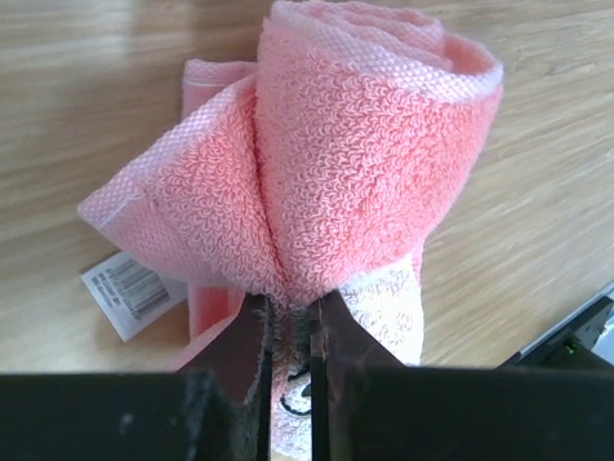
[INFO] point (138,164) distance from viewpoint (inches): 4.3
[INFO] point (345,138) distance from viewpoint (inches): 4.1
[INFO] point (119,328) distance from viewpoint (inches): 6.3
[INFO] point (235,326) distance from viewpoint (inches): 4.0
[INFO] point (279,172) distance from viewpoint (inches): 4.4
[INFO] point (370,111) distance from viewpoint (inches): 4.0
